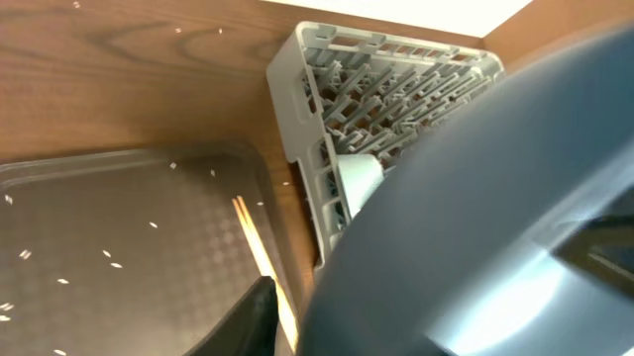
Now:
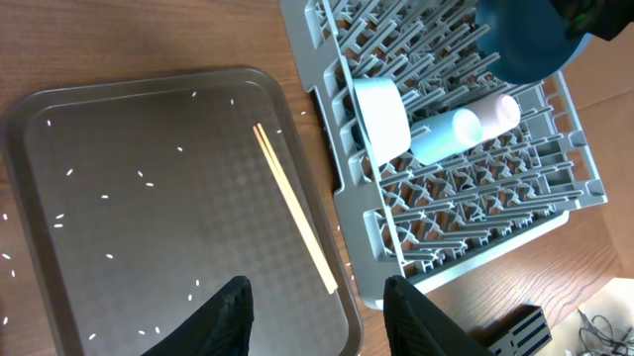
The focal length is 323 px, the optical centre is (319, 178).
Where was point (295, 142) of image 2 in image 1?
[276, 215]
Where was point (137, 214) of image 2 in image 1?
[98, 299]
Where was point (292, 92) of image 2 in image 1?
[275, 162]
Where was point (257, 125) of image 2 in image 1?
[237, 197]
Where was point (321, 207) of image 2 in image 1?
[300, 282]
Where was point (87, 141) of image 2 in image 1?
[50, 218]
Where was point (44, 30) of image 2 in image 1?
[18, 100]
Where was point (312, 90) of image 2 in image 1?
[295, 161]
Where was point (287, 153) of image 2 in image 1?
[267, 226]
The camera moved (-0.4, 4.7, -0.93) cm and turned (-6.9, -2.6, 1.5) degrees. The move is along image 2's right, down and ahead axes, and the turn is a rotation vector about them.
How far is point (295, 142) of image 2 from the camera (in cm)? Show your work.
Match in image 1: (276, 215)
Lens distortion: small
Corrected for the turn = (276, 215) rotated by (6.9, 2.6, -1.5) degrees = (292, 177)
Disparity in y = 177 − 142 = 35 px
Pixels from centre = 177 − 178 = -1 px
Depth = (focal length × move down − pixels from centre × move ahead) / disparity = (323 × 4.7 − (-1) × (-0.93)) / 35 = (1518.1 − 0.93) / 35 = 1517.17 / 35 = 43.3 cm
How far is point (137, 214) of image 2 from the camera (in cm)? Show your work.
Match in image 1: (98, 299)
Lens distortion: small
Corrected for the turn = (98, 299) rotated by (6.9, 2.6, -1.5) degrees = (129, 259)
Disparity in y = 259 − 214 = 45 px
Pixels from centre = 259 − 178 = 81 px
Depth = (focal length × move down − pixels from centre × move ahead) / disparity = (323 × 4.7 − 81 × (-0.93)) / 45 = (1518.1 − (-75.33)) / 45 = 1593.43 / 45 = 35.4 cm
